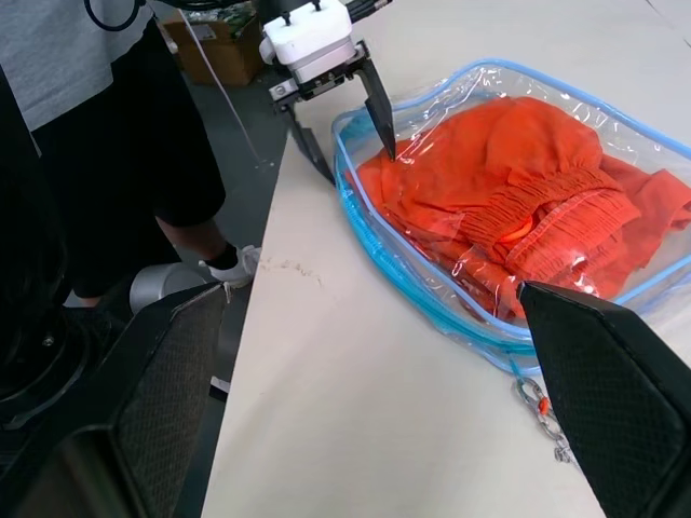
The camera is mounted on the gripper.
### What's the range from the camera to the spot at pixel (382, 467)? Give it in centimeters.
22.2 cm

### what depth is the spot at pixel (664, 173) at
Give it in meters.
0.274 m

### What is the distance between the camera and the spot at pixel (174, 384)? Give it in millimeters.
70 mm

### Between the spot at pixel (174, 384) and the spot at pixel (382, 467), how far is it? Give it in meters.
0.183 m

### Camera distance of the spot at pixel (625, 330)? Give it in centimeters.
6.9 cm

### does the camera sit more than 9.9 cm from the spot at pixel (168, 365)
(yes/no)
no

